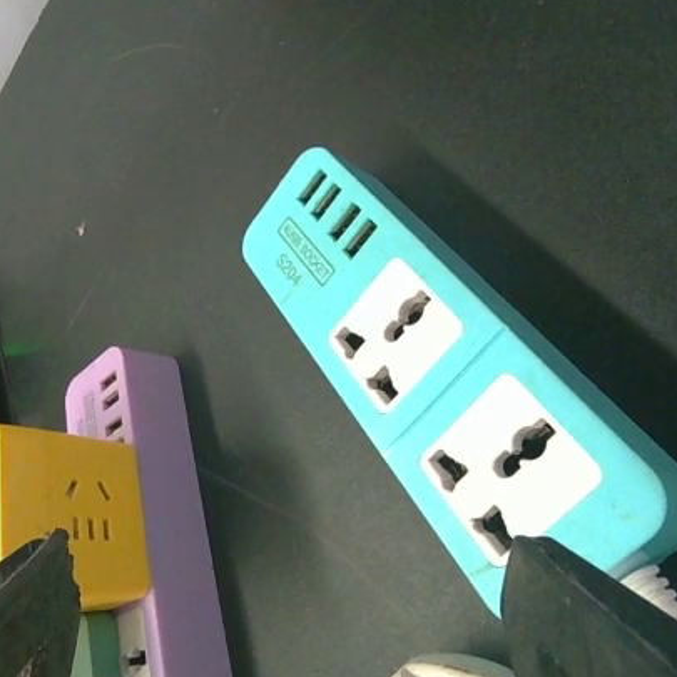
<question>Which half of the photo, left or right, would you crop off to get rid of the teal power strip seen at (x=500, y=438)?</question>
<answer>right</answer>
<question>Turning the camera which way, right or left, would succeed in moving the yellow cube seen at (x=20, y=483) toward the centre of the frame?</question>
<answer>left</answer>
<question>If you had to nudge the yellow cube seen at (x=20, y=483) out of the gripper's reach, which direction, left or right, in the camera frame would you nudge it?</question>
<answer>left</answer>
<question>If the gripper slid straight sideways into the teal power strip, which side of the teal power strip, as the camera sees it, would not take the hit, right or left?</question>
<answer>right</answer>
